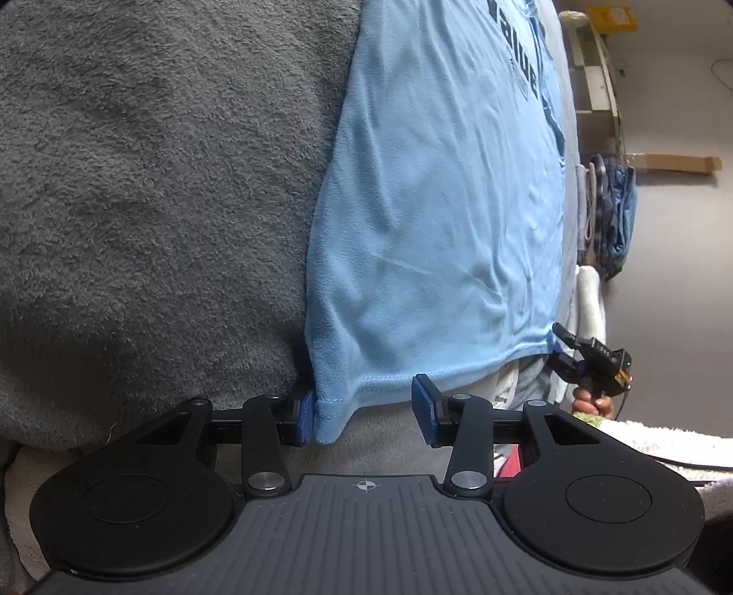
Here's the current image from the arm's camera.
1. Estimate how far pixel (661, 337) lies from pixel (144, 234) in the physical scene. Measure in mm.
Somewhere around 2079mm.
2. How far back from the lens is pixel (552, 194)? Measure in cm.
That's 42.8cm.
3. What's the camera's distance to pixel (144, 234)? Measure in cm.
It's about 7.7cm away.
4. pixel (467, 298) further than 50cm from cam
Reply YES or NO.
NO.
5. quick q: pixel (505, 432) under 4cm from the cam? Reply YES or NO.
NO.
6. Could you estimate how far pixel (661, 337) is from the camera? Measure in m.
The depth is 1.338m.
